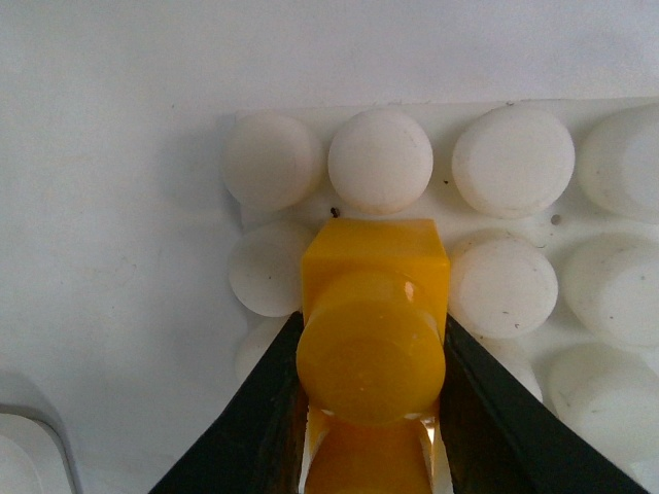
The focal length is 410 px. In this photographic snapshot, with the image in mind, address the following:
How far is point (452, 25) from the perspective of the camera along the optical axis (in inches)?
4.23

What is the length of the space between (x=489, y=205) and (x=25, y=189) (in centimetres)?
16.8

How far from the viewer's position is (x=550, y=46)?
0.10 metres

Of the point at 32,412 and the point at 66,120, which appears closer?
the point at 66,120

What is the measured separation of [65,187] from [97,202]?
0.01 m

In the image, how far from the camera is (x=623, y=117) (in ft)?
0.32

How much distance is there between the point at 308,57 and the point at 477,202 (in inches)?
2.51

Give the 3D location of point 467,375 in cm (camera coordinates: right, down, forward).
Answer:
(2.6, 2.3, 7.7)

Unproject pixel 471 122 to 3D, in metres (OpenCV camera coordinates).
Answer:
(0.038, -0.035, 0.109)

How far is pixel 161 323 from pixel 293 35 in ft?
0.37

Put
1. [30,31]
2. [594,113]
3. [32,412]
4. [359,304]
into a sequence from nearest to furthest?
1. [359,304]
2. [594,113]
3. [30,31]
4. [32,412]

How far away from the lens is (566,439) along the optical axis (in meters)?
0.06

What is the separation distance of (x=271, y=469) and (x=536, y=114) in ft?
0.30

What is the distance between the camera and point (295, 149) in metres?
0.11

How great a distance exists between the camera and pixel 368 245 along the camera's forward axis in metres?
0.09

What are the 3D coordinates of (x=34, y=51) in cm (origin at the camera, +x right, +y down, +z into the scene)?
(-10.2, -7.0, 14.2)

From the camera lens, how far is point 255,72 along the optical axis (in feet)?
0.41

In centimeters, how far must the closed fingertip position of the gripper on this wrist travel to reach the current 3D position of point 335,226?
2.7

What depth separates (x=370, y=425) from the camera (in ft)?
0.24

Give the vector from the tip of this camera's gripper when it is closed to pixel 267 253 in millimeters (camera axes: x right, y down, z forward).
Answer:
(-27, -18, 13)

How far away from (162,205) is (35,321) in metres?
0.09

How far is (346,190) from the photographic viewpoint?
0.10 meters

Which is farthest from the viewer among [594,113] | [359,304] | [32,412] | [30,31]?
[32,412]

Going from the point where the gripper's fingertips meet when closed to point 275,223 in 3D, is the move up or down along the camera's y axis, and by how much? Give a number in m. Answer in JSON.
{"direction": "up", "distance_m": 0.027}

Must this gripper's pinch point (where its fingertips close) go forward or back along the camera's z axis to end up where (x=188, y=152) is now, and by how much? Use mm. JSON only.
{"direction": "forward", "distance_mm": 35}

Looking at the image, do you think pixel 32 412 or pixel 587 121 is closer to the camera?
pixel 587 121

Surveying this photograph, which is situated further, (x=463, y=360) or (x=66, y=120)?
(x=66, y=120)
